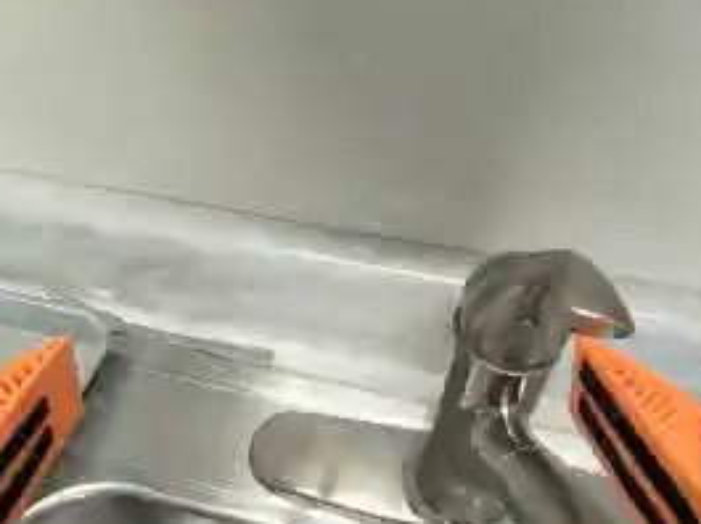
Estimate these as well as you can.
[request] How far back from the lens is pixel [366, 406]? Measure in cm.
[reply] 44.2 cm
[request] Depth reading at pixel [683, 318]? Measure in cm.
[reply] 38.8 cm
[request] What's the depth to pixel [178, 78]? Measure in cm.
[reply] 35.2 cm
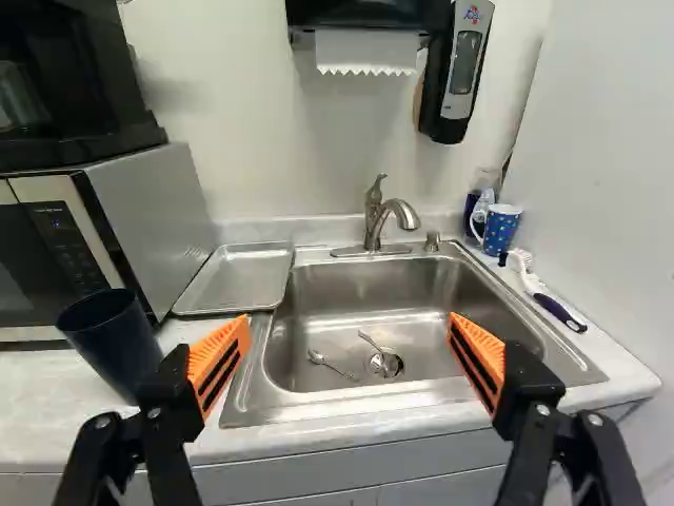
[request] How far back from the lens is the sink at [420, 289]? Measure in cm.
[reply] 82.0 cm
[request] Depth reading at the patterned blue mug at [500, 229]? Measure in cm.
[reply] 73.1 cm
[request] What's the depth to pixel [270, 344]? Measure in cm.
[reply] 51.2 cm
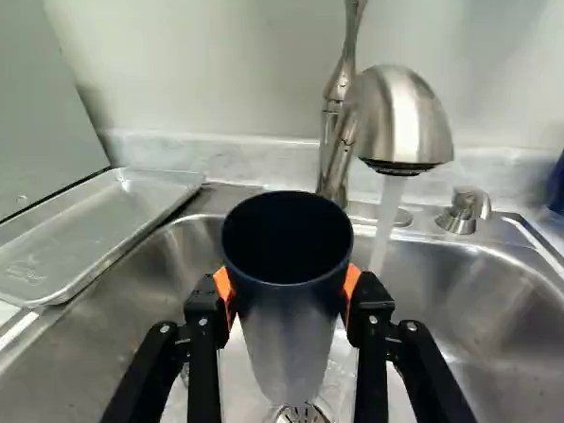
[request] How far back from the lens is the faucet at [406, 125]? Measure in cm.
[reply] 12.0 cm
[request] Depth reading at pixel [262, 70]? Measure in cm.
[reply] 40.3 cm
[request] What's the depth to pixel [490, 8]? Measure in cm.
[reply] 29.6 cm
